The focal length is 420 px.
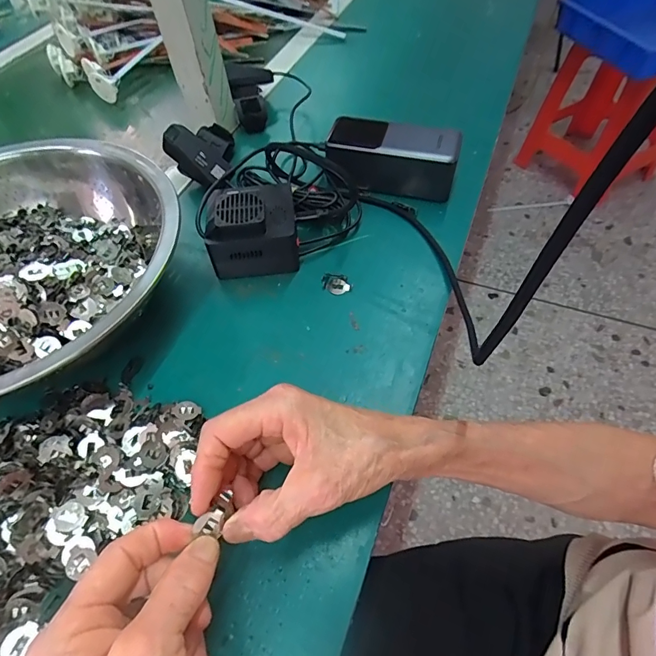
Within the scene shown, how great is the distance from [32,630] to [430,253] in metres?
0.381

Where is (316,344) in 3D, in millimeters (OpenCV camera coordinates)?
(-10, 13, 339)

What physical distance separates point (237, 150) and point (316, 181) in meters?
0.136

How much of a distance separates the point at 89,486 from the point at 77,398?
7.3 cm

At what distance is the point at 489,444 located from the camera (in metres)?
0.263

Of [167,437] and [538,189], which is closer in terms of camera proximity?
[167,437]

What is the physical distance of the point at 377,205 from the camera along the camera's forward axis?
1.414ft

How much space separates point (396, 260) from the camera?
15.24 inches

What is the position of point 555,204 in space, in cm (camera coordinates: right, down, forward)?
(85.7, -46.7, 158.2)

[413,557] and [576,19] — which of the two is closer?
[413,557]

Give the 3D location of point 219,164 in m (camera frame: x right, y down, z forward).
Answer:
(-0.112, -0.168, 0.431)

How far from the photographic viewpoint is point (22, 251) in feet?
1.083

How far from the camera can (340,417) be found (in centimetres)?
23.2

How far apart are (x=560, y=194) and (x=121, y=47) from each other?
1573mm

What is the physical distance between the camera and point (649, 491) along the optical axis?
0.285 metres

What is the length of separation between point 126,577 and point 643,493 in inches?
12.69

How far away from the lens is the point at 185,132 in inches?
16.60

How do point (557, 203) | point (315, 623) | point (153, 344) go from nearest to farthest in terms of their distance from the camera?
point (315, 623) < point (153, 344) < point (557, 203)

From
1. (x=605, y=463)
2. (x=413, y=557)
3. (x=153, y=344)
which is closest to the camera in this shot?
(x=605, y=463)

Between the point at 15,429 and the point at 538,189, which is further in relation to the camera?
the point at 538,189

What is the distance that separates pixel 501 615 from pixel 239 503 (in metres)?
0.269

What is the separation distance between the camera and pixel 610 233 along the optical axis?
1450 millimetres

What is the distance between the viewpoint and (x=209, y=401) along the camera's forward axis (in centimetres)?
31.1
